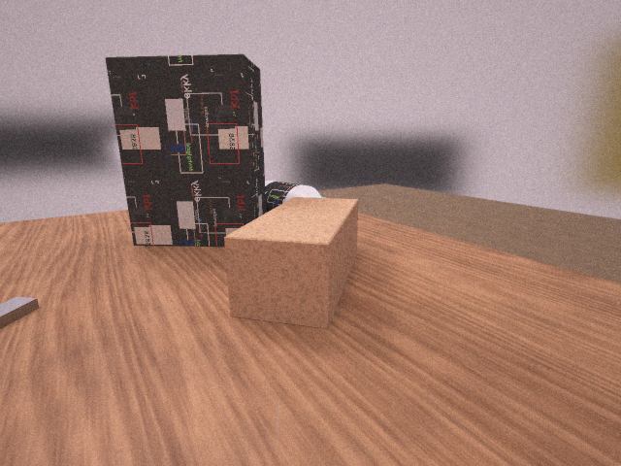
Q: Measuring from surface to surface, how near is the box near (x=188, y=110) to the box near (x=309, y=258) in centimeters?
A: 3.9
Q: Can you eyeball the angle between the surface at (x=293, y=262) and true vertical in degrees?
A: 0
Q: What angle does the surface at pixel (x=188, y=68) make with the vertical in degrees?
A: 0
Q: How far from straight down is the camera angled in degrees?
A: 74
